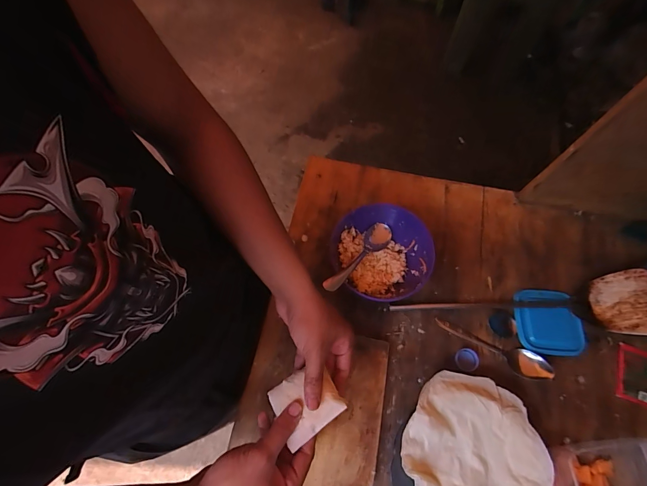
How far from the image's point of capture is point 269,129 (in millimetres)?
1649

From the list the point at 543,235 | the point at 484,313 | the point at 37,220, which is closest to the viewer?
the point at 37,220

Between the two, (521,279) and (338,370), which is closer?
(338,370)

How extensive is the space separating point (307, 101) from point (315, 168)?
1501mm

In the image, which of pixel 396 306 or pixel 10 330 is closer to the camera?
pixel 10 330

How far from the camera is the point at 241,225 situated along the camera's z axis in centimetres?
37.8

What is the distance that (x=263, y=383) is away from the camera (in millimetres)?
487

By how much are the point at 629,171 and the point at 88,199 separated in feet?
2.068

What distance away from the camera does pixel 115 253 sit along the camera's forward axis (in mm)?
216

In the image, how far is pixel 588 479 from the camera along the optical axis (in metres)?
0.427

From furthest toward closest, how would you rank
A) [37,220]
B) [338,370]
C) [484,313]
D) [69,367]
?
[484,313]
[338,370]
[69,367]
[37,220]

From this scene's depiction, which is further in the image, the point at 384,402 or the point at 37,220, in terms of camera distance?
the point at 384,402

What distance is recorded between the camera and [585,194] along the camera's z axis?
0.534 meters

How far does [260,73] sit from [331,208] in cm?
144.9

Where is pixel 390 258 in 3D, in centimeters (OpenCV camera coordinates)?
(10.7, 2.6, 52.7)

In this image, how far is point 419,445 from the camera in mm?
438

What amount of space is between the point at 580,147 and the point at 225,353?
21.84 inches

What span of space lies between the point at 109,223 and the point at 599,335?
2.095ft

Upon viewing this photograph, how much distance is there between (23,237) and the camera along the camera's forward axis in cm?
16.3

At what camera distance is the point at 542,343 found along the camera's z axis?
493 mm

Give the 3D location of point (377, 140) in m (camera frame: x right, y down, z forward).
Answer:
(0.268, -0.512, 1.639)

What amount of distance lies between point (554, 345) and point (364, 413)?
30.2cm

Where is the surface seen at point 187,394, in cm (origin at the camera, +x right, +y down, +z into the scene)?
(-14.5, 16.1, 34.8)
